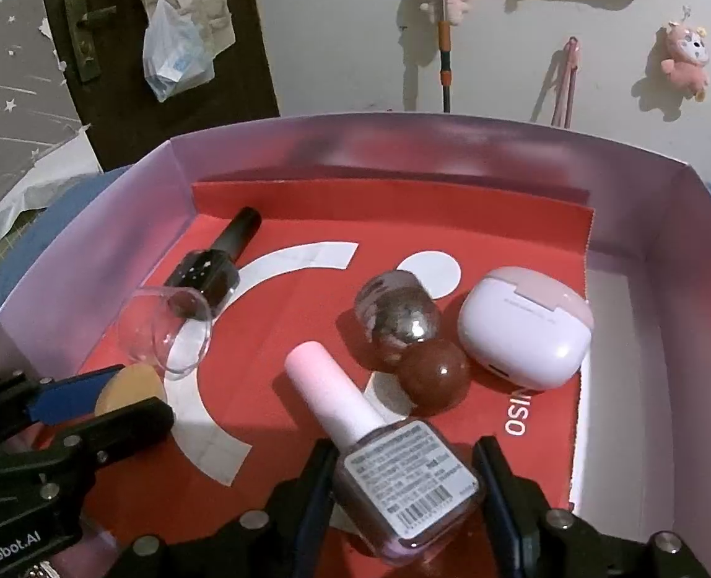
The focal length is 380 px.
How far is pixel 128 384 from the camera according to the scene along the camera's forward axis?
14.9 centimetres

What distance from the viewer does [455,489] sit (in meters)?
0.086

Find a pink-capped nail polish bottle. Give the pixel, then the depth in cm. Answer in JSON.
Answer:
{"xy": [397, 468], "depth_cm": 9.0}

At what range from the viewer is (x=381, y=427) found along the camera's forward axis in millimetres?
103

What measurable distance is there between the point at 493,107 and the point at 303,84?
71.1cm

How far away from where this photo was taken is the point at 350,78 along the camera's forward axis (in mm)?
1253

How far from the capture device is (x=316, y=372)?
0.393 feet

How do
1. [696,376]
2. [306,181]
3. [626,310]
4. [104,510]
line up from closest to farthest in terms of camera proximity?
[696,376]
[104,510]
[626,310]
[306,181]

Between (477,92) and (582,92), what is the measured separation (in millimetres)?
351

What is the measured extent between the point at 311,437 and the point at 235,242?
0.124 m

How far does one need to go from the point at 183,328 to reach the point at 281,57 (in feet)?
4.682

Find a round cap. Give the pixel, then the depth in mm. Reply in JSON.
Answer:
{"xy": [404, 328], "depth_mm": 135}

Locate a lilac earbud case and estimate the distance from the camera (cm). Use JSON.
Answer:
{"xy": [527, 328], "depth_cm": 12.4}

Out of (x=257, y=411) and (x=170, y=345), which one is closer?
(x=257, y=411)

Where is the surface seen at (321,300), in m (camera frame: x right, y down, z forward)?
(-0.017, 0.006, 0.187)

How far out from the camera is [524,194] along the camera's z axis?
0.562 feet

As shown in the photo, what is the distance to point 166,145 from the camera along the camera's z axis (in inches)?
9.14

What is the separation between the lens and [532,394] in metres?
0.129

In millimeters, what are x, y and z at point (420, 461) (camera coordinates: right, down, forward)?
(17, 46, 93)

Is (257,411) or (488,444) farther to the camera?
(257,411)
